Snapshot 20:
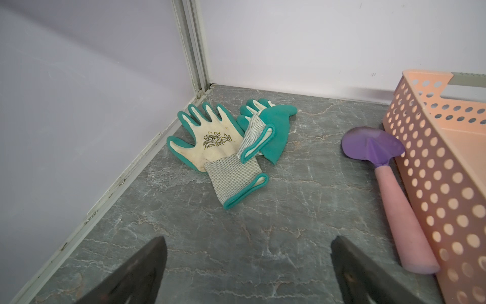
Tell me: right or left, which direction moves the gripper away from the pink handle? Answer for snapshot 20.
left

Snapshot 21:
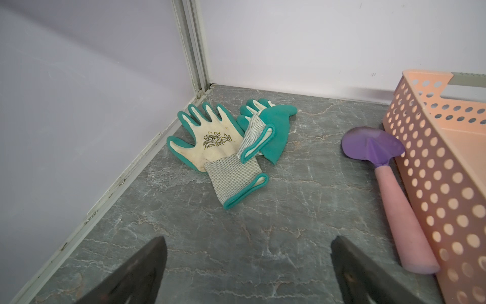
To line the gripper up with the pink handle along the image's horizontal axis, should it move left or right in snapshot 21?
right

